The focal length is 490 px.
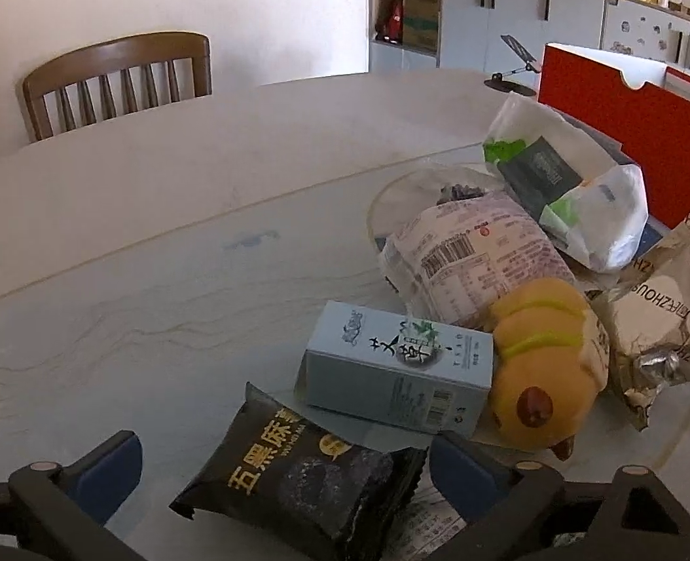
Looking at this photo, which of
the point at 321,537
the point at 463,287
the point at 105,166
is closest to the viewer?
the point at 321,537

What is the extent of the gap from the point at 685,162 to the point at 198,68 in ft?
3.472

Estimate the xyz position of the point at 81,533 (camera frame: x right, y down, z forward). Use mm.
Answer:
(-41, 40, 62)

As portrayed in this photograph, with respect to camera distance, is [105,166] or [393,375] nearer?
[393,375]

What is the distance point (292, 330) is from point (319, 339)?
0.181 ft

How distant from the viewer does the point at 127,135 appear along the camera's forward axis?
46.9cm

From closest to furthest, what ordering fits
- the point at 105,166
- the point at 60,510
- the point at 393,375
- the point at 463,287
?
the point at 60,510 → the point at 393,375 → the point at 463,287 → the point at 105,166

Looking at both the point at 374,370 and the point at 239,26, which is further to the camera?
the point at 239,26

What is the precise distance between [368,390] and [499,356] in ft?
0.171

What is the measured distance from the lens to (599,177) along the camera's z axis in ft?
0.799

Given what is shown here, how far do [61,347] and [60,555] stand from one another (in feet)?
0.627

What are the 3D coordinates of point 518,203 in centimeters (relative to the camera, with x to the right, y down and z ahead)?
(10.6, -4.7, 28.4)

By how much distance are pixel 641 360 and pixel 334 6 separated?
1.396 m

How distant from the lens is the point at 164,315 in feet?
0.800

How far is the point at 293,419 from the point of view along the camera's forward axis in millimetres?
155

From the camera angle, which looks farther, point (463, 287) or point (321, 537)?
point (463, 287)

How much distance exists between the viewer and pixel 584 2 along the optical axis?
1802 millimetres

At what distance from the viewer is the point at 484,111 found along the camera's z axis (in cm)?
56.9

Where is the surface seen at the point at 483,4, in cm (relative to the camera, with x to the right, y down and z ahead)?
(76.8, -146.4, 224.9)

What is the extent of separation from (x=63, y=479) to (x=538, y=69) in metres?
0.744

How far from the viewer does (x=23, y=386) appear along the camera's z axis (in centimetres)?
19.6

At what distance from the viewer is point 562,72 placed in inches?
16.21

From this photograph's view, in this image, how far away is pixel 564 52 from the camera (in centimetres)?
40.0
